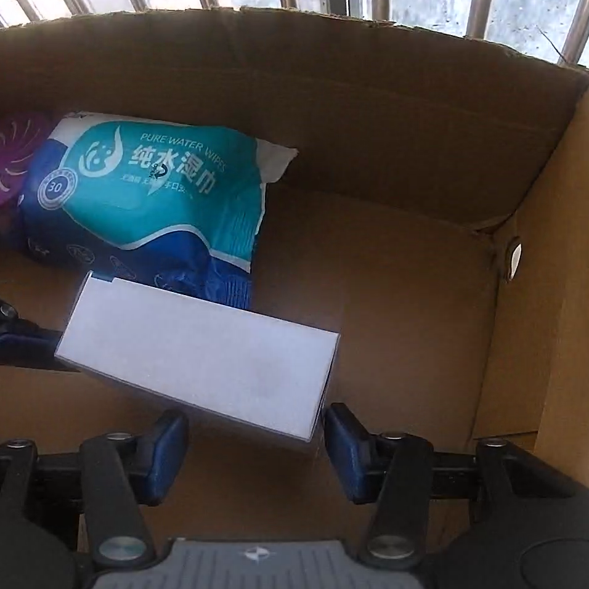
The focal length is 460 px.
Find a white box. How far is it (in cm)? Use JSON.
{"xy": [125, 320], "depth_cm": 13.6}
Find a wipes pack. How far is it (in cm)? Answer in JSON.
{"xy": [153, 203], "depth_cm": 16.6}
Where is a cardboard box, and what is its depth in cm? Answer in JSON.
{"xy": [406, 255], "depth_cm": 20.4}
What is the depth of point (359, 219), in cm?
21.3
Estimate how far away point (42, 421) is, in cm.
20.3
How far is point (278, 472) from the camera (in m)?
0.187
